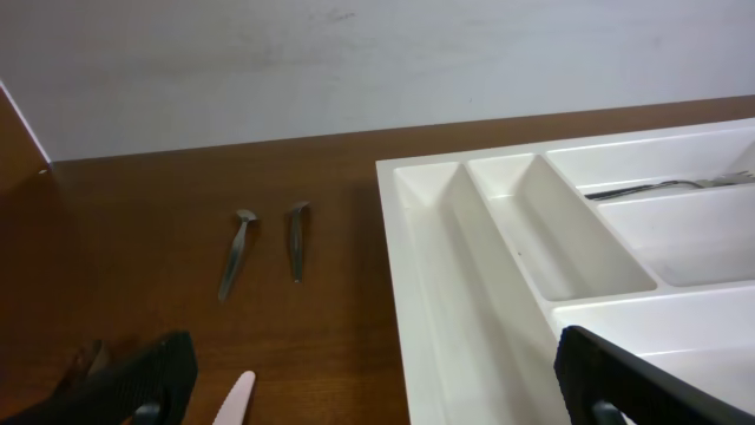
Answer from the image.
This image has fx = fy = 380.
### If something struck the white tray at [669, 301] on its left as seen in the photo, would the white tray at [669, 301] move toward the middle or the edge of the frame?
The edge

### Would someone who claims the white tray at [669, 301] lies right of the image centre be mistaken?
No

